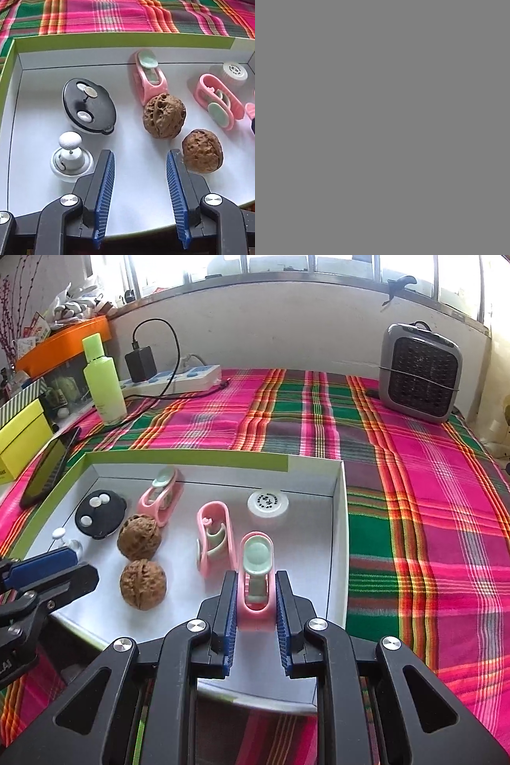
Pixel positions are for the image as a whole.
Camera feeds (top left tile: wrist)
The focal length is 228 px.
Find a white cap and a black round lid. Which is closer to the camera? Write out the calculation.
White cap: at (231, 73), depth ≈ 19.3 cm
Black round lid: at (88, 110), depth ≈ 14.7 cm
Compare the depths: 14.7 < 19.3
Closer to the camera: black round lid
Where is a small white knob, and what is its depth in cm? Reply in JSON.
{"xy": [70, 158], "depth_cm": 12.1}
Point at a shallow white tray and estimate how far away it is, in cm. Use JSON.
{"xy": [7, 107], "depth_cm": 13.8}
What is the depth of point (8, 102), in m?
0.143
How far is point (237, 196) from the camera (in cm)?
14.0
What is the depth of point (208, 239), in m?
0.064
